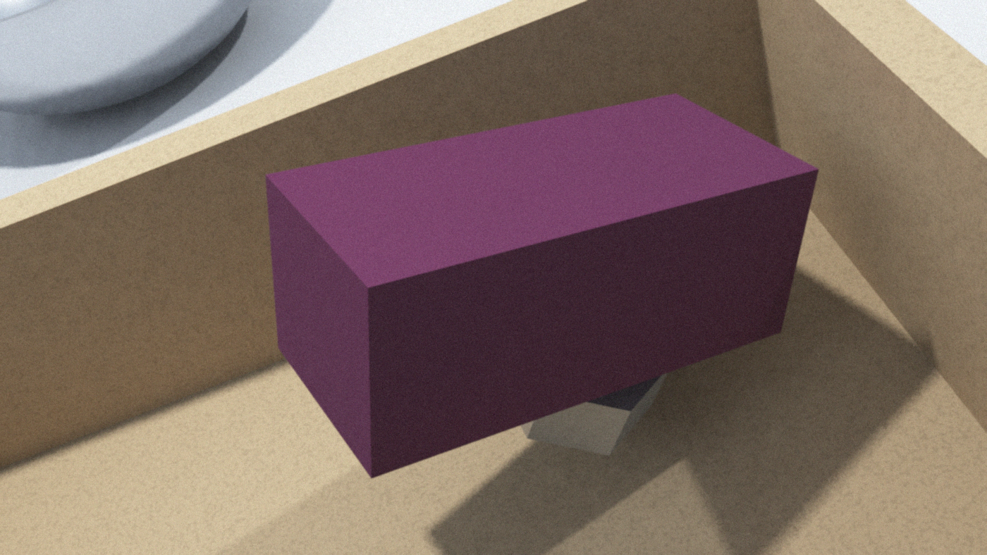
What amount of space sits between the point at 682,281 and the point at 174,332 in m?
0.151

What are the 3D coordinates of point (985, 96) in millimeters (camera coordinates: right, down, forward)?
(87, -32, 184)

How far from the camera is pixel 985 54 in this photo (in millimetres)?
309

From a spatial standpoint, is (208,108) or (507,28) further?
(208,108)

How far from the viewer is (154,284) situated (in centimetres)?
27.2

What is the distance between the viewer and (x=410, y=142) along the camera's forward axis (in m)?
0.262

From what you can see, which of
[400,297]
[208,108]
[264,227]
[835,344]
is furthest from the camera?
[208,108]

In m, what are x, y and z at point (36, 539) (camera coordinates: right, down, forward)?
(-0.121, 0.070, 0.275)

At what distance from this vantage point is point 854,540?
209mm

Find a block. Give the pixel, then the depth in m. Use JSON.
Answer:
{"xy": [527, 269], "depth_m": 0.174}

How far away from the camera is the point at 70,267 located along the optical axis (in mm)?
263

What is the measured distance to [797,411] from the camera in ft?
0.770

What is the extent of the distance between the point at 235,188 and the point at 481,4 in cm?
19.5

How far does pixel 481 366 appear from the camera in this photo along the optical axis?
7.06 inches

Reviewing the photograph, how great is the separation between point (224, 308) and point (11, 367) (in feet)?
0.192

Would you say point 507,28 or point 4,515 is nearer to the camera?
point 507,28

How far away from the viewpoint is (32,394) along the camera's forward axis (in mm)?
286

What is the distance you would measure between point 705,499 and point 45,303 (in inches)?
6.79
